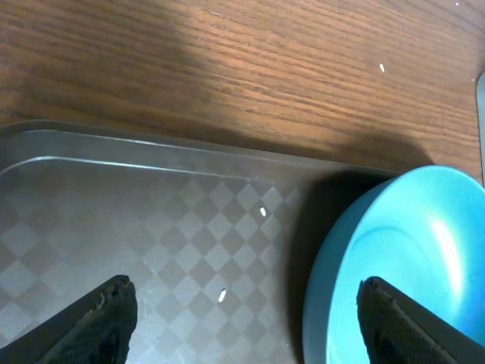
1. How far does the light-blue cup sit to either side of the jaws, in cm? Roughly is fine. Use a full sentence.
The left/right displacement of the light-blue cup relative to the tool tip is 14 cm right.
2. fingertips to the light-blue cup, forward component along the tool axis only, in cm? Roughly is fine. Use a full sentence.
For the fingertips to be even with the light-blue cup, the arm must advance 16 cm.
